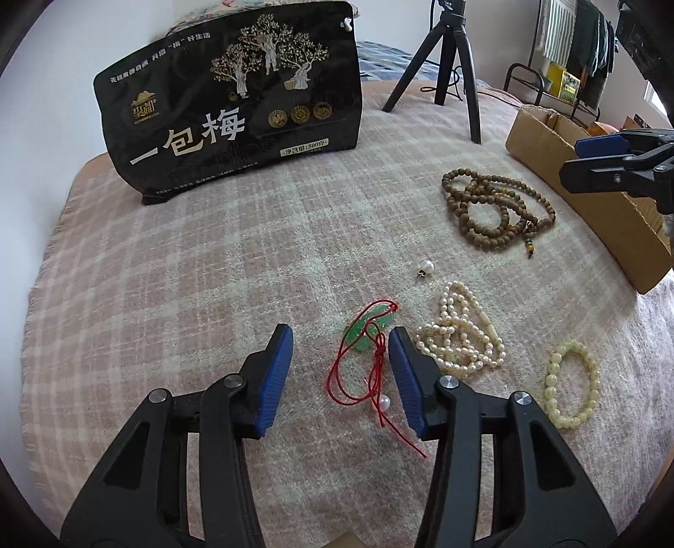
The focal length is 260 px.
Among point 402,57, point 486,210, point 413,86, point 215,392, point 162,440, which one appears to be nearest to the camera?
point 162,440

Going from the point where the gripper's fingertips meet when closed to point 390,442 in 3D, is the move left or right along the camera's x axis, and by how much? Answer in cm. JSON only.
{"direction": "right", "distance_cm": 2.5}

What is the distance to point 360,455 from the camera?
97 millimetres

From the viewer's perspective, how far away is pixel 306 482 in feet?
0.290

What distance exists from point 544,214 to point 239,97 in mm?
297

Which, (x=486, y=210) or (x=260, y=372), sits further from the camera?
(x=486, y=210)

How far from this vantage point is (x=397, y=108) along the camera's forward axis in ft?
1.031

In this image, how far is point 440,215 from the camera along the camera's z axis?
184 mm

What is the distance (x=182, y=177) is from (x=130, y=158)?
0.187ft

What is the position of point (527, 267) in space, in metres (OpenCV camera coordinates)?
(0.140, 0.001, 0.154)

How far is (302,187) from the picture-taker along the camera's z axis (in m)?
0.203

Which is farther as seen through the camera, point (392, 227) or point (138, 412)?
point (392, 227)

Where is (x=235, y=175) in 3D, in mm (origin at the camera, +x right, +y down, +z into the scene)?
(-95, -84, 219)

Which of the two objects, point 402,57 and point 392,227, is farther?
point 402,57

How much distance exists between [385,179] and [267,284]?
131mm

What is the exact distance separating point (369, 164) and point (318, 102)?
74mm

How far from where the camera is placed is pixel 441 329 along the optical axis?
0.127m

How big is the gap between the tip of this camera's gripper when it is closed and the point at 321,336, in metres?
0.009

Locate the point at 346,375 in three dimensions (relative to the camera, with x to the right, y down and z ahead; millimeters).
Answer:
(5, 54, 121)

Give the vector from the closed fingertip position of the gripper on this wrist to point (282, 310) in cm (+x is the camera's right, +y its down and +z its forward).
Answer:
(-3.0, -1.0, 1.1)

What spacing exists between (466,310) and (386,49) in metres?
1.240

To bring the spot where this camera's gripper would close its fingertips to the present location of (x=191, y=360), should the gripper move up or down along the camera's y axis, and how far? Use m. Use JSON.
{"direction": "down", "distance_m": 0.018}

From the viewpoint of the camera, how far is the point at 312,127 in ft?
0.682

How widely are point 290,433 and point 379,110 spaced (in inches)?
14.22

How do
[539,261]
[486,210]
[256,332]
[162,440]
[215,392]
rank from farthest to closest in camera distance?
[486,210]
[539,261]
[256,332]
[215,392]
[162,440]

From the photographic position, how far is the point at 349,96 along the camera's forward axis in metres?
0.196

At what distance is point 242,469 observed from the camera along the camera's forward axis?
4.4 centimetres
